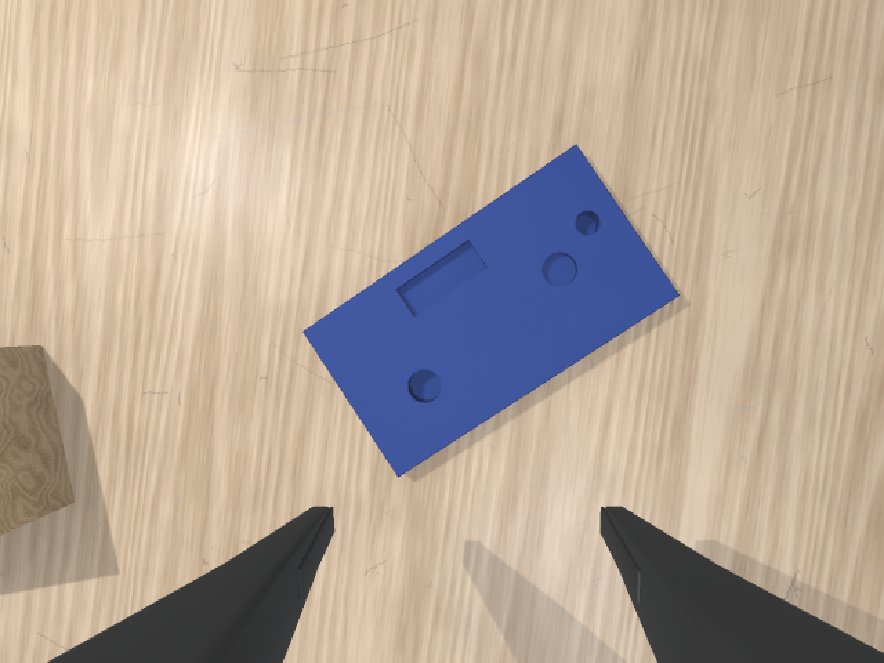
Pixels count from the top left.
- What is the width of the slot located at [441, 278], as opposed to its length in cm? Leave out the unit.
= 1.3
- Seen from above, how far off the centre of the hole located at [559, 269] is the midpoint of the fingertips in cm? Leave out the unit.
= 8.6
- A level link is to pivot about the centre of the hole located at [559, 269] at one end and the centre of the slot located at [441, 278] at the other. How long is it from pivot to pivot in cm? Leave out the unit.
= 4.6
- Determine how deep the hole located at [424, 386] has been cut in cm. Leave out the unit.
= 0.7
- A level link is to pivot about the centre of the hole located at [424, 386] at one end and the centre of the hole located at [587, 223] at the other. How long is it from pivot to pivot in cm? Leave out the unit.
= 8.9
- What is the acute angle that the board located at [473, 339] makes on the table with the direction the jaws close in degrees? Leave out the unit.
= 33
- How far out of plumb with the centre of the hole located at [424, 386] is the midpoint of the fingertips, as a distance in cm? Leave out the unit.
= 3.7
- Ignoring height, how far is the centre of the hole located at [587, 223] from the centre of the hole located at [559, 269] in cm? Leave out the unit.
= 2.1
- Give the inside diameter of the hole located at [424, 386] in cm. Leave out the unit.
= 1.3
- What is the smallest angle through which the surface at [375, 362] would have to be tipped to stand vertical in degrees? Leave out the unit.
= 90
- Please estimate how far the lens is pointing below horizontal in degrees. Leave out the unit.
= 86
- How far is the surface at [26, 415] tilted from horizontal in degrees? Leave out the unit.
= 90
